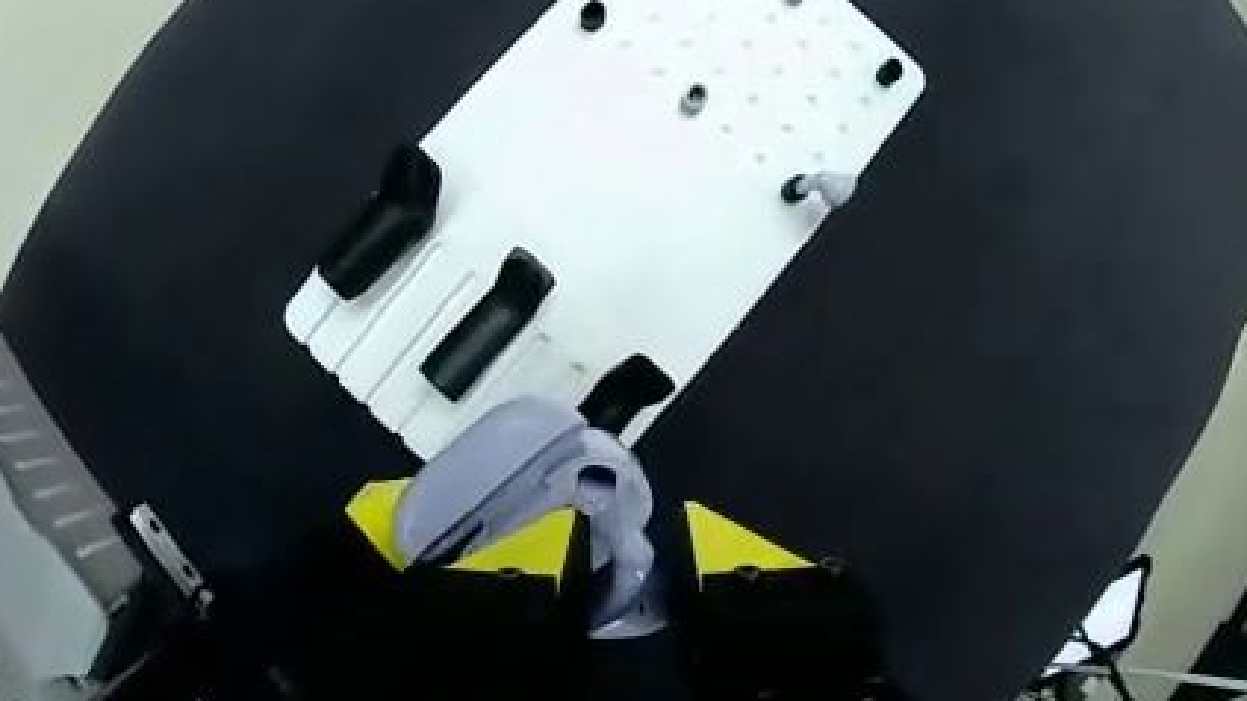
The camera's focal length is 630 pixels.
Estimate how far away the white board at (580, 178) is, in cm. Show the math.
Physical size: about 15.9 cm
Endpoints: (478, 81), (735, 324)
Size in the image = sqrt((735 - 478)^2 + (324 - 81)^2) = 354 px
Distance from the camera = focal length * physical size / size in the image = 630 * 15.9 / 354 = 28.3 cm
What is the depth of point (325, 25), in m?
0.261
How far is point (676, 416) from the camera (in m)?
0.267
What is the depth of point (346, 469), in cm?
25.2
